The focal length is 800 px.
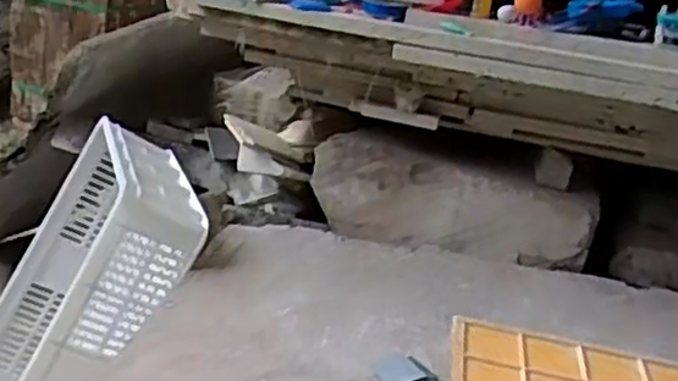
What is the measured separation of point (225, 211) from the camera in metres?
1.356

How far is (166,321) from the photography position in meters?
1.011

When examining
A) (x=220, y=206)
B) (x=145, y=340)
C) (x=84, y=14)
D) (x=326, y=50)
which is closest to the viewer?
(x=145, y=340)

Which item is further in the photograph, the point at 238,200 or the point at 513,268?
the point at 238,200

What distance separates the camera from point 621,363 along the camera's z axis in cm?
70.7

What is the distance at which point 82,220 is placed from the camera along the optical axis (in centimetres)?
143.9

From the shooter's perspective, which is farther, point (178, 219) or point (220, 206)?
point (220, 206)

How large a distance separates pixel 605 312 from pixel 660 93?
0.359 meters

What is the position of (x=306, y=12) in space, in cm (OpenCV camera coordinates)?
(-4.4, -23.4, 103.5)

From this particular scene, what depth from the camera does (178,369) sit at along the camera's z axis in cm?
90.0

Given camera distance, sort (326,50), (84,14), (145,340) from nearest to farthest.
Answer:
(145,340)
(326,50)
(84,14)

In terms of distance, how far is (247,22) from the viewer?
109.0 centimetres

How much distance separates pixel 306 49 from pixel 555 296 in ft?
1.662

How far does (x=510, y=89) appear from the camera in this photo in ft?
3.466

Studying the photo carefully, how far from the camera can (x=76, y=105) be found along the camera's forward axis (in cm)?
150.7

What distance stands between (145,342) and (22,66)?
1842 millimetres

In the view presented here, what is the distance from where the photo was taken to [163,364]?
2.960 ft

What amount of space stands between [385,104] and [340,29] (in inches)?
7.21

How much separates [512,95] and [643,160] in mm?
244

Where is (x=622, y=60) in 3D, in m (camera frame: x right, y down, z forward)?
(0.327, -0.152, 0.941)

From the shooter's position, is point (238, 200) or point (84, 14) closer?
point (238, 200)

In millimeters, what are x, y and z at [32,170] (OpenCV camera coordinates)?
(-628, -41, 1591)

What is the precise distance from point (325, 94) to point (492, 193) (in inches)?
11.82
